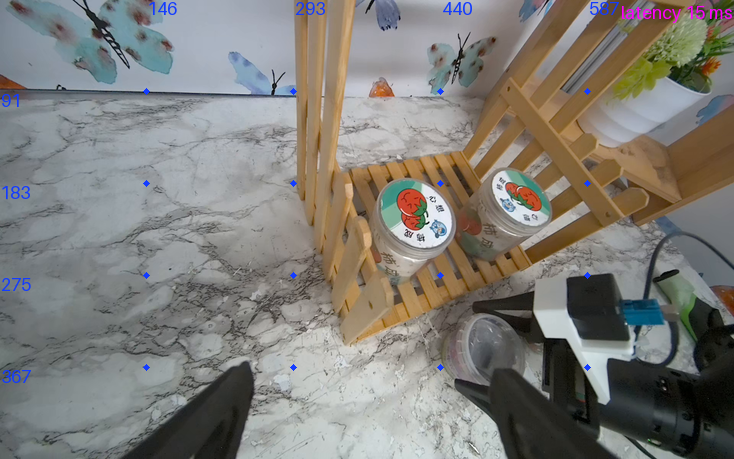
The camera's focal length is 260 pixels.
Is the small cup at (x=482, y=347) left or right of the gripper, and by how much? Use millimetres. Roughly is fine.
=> right: 112
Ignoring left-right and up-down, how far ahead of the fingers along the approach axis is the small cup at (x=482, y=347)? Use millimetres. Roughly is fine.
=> 120
